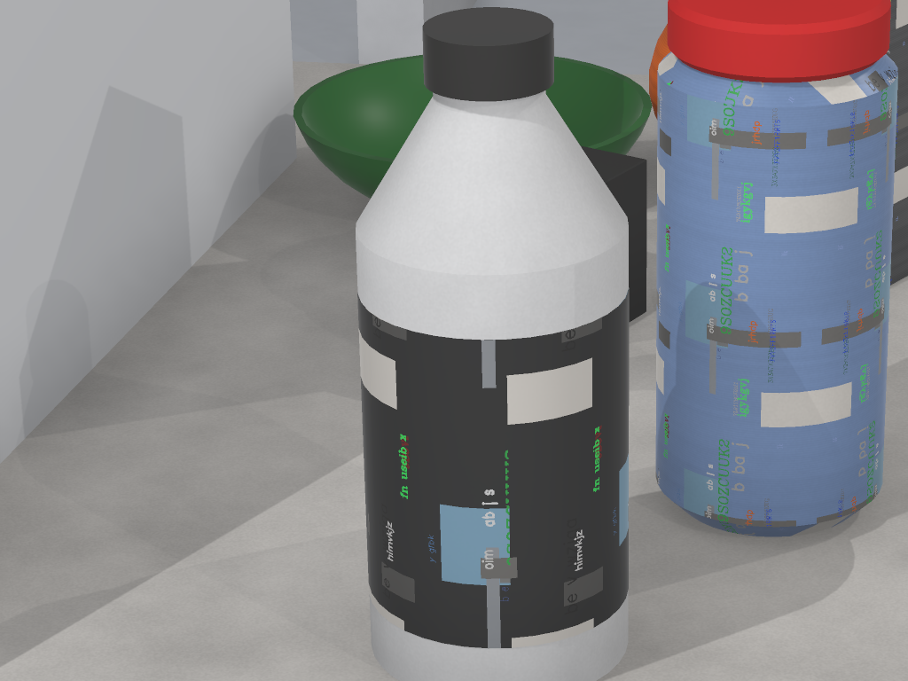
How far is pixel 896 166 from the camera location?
36.36 inches

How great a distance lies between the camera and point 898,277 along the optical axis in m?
0.941

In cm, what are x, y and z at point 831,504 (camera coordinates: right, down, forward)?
(9.9, 4.3, 77.4)

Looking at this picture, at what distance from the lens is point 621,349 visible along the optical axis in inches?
27.15

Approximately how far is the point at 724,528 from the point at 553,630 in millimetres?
97

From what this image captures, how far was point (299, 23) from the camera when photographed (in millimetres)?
3457

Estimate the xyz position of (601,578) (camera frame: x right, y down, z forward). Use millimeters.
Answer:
(35, 57, 704)

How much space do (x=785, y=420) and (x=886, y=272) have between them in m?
0.047

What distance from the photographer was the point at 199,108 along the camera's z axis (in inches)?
37.94

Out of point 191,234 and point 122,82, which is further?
point 191,234

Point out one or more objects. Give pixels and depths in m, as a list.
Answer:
- jar (774, 260): 0.743 m

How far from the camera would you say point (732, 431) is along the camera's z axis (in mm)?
765

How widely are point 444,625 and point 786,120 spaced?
0.151 meters

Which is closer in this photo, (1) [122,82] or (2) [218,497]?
(2) [218,497]

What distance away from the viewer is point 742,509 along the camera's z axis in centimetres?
77.3

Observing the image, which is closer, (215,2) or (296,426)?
(296,426)

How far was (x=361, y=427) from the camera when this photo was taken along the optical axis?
850mm

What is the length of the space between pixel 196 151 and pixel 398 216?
0.992ft
